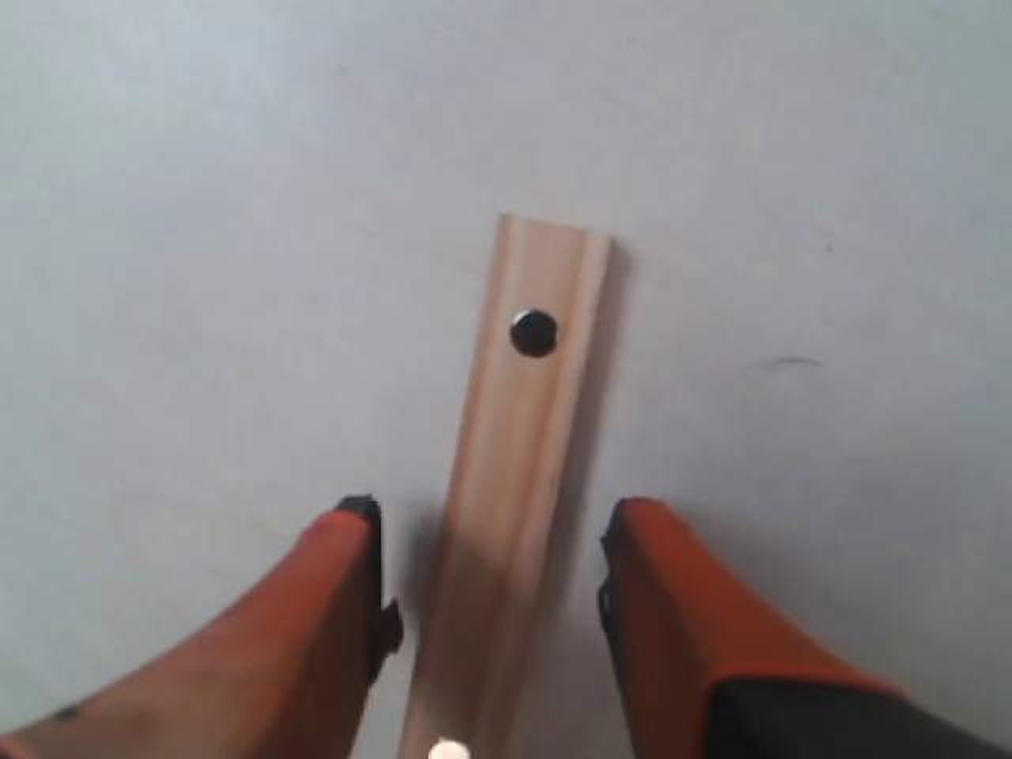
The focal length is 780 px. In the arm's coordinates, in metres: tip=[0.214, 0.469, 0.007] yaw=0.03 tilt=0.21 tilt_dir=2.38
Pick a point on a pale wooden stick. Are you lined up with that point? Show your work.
Pale wooden stick: at (528, 394)
Where the gripper would land: (503, 542)
Gap right in the image ≈ 0.004 m
Gap up in the image ≈ 0.024 m
Image right, in the arm's axes = (cos(yaw), sin(yaw)) = (cos(0.03), sin(0.03)) = (1.000, 0.030)
Image up, in the arm's axes = (-sin(yaw), cos(yaw)) = (-0.030, 1.000)
Move = gap right * image right + gap up * image up = 0.004 * (1.000, 0.030) + 0.024 * (-0.030, 1.000) = (0.003, 0.024) m
New position = tip + move = (0.214, 0.469) + (0.003, 0.024) = (0.217, 0.493) m
Distance to move = sqrt(0.003^2 + 0.024^2) = 0.024 m
Lined up (within 0.02 m)? 0.024 >= 0.02, so no
